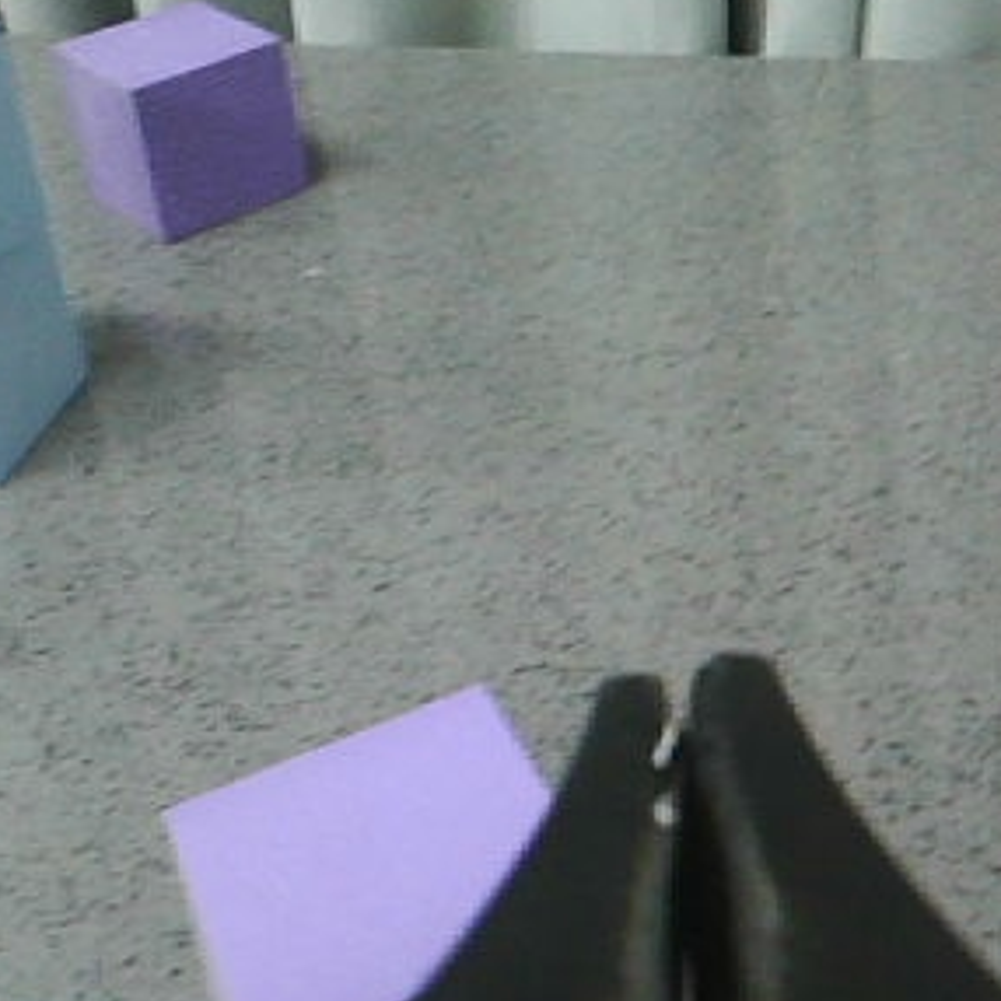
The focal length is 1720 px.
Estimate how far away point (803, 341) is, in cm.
54.0
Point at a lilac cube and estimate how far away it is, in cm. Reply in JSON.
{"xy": [344, 866], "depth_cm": 29.2}
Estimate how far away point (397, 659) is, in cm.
42.4
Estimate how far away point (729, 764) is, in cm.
9.8
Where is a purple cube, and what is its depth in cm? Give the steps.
Position in the image: (180, 96)
Opposite edges: (82, 152), (293, 86)
Size in pixels = √((293 - 82)² + (152 - 86)²) = 221 px
Physical size ≈ 8.0 cm
Distance from the camera = focal length · physical size / size in pixels = 1720 · 8.0 / 221 = 62.3 cm
